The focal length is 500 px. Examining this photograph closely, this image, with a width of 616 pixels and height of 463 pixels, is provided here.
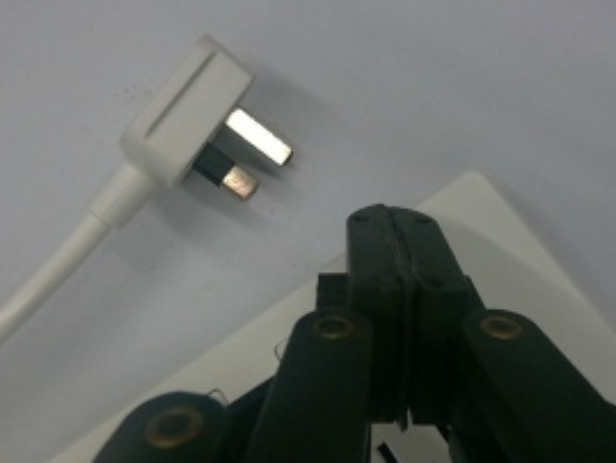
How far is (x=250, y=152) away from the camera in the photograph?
15.0cm

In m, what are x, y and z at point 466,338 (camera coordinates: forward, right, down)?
(0.067, 0.022, 0.015)

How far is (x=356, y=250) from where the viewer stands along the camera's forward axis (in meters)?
0.085

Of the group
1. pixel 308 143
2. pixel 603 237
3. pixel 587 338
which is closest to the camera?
pixel 587 338

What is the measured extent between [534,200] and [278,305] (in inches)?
3.02

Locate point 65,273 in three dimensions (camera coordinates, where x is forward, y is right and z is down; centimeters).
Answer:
(12.8, -6.0, 1.0)

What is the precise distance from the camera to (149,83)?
0.538ft

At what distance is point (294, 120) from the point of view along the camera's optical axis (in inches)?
5.98

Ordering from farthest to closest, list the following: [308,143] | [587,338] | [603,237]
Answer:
[308,143]
[603,237]
[587,338]

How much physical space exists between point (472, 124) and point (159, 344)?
0.358 ft

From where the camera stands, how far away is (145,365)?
14.1 centimetres

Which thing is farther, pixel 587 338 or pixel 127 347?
pixel 127 347

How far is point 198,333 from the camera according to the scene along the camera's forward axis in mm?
141

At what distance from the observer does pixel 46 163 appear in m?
0.163

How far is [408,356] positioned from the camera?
7.7 centimetres

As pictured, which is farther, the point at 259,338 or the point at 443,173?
the point at 443,173

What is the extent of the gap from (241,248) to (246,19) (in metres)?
0.077

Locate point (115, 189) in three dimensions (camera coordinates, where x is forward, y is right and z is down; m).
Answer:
(0.128, -0.048, -0.011)

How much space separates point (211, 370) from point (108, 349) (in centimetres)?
4.7

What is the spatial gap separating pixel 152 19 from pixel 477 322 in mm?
152

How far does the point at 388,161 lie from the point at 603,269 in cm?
6.5

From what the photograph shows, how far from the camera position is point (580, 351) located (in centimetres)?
10.0
